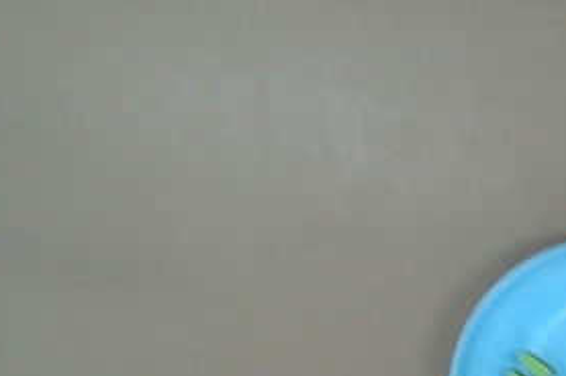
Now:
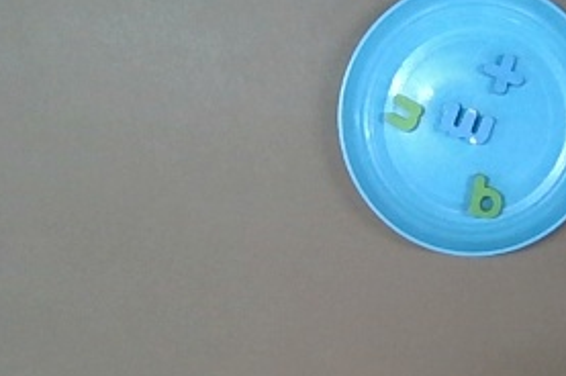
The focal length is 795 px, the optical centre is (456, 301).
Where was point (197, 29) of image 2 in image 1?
[307, 239]
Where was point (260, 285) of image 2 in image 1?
out of view
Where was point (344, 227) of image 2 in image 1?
out of view
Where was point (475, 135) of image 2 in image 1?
out of view
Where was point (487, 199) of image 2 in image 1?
out of view
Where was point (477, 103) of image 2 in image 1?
out of view
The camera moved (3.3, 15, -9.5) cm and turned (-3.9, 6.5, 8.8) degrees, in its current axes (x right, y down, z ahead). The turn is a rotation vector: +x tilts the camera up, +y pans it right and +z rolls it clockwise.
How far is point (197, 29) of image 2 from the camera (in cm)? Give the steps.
In image 1: (307, 239)
Lens distortion: small
With the camera's turn undone = (307, 239) rotated by (3.9, -6.5, -8.8) degrees = (198, 213)
Disparity in y = 213 - 29 = 184 px
Pixels from centre = 213 - 301 = -88 px
Depth = (focal length * move down - pixels from centre * move ahead) / disparity = (795 * 15 - (-88) * (-9.5)) / 184 = (11925 - 836) / 184 = 11089 / 184 = 60.3 cm
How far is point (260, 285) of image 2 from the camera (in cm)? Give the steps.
In image 1: out of view, so can't triangulate
Depth: about 63.3 cm
